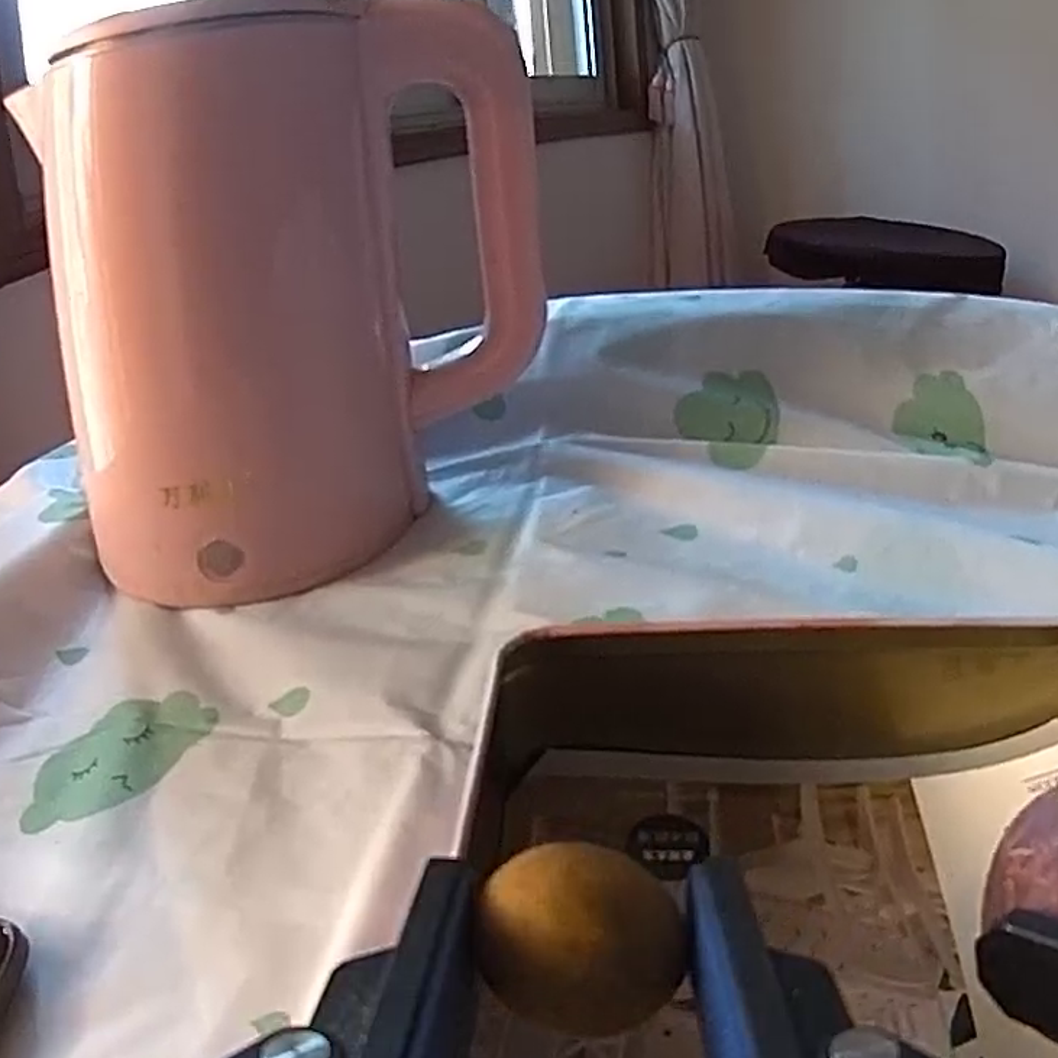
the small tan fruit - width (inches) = 1.1
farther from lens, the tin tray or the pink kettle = pink kettle
